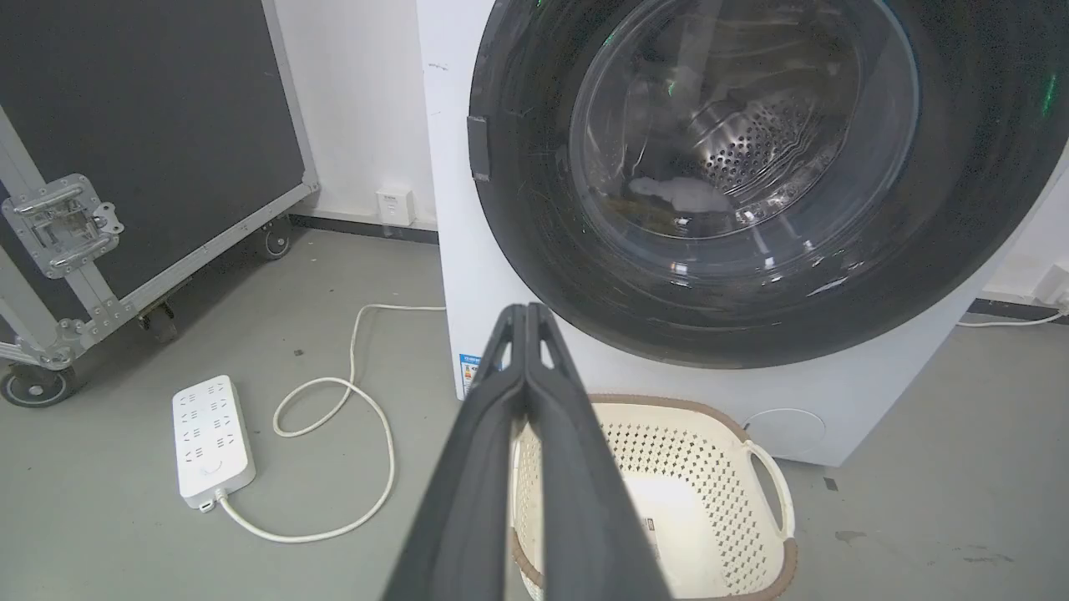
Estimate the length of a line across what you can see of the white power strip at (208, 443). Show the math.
Real span ≈ 10.2 cm
Edge pixels: (176, 452), (245, 435)
Span in the image = √((245 - 176)² + (452 - 435)²) = 71 px
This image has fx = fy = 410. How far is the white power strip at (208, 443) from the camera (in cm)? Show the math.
Depth = focal length · real span / span in the image = 410 · 10.2 / 71 = 58.9 cm
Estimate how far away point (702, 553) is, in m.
0.53
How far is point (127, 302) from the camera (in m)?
0.69
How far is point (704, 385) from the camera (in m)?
0.56
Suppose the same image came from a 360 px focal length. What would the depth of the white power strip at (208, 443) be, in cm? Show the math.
Depth = focal length · real span / span in the image = 360 · 10.2 / 71 = 51.7 cm
